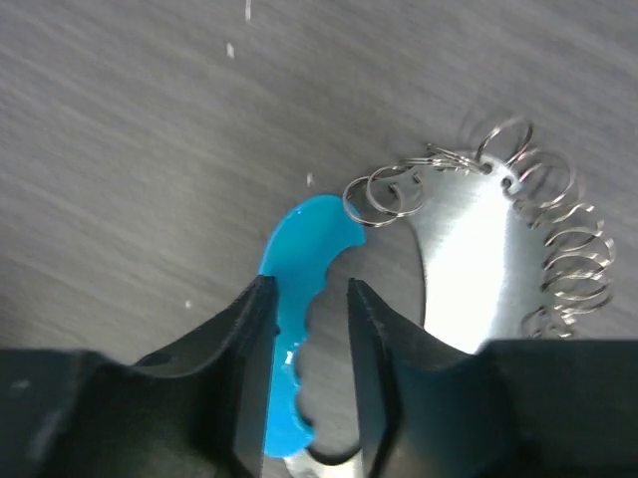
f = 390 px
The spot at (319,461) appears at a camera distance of 0.17 m.
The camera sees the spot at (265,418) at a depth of 0.12 m.
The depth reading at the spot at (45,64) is 0.15 m.
